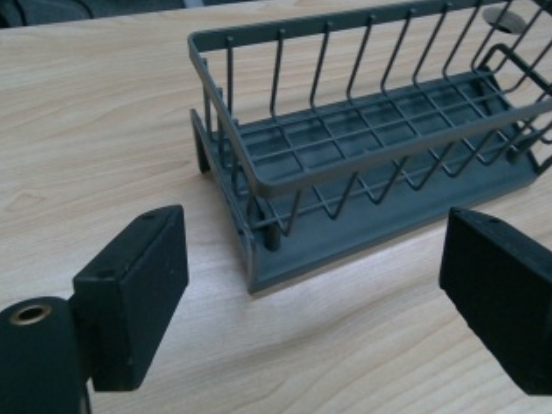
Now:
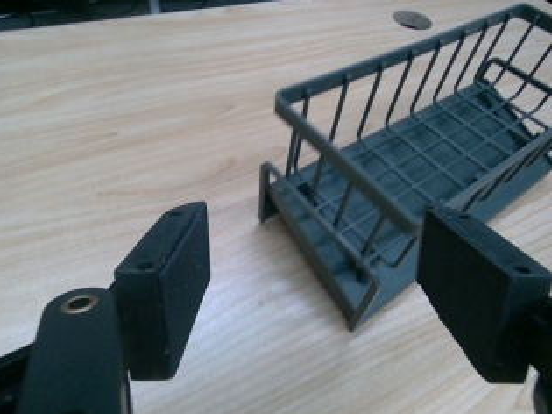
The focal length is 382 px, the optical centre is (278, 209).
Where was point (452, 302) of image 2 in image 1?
on the gripper
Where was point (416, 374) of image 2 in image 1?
out of view
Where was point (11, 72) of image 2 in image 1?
[67, 77]
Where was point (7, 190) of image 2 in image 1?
[75, 233]
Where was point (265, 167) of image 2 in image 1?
moved
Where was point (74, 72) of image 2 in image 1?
[136, 80]
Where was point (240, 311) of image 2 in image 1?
[341, 400]
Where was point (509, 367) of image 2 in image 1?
on the gripper
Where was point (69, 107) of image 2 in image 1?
[134, 126]
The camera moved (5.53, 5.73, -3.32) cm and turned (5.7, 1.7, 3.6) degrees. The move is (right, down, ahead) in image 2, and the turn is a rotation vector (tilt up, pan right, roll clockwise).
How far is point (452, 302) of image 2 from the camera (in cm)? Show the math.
Match in image 1: it moves with the camera, so can't triangulate
Estimated depth: about 8.5 cm
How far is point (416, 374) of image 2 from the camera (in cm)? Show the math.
Match in image 1: out of view, so can't triangulate
Estimated depth: about 20.7 cm
